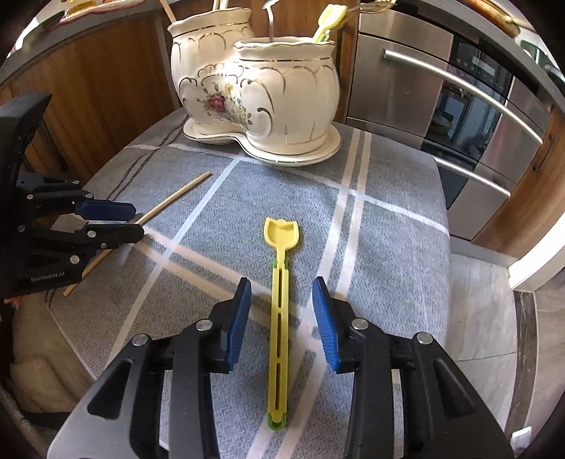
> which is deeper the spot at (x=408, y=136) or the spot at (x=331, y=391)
The spot at (x=408, y=136)
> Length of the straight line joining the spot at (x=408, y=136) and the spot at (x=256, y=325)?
20.8 in
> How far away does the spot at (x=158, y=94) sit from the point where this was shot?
16.7 in
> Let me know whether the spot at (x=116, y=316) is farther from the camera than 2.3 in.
Yes
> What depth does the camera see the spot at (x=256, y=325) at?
4.7 in
